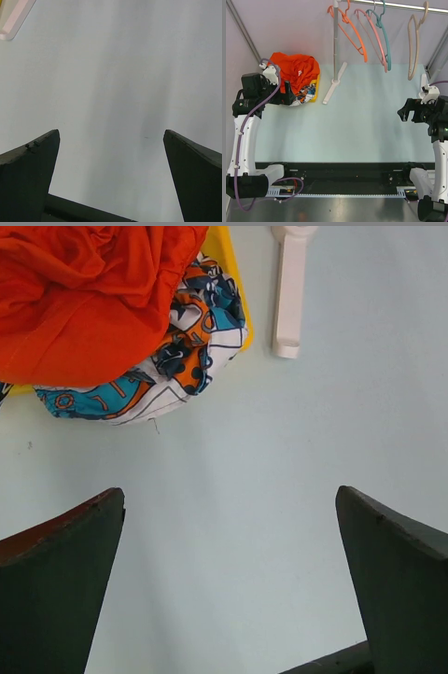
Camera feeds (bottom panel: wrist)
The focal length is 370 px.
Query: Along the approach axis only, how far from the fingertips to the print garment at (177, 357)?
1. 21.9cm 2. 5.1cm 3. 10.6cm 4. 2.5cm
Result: 1. 21.9cm
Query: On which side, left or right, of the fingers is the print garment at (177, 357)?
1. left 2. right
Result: 1. left
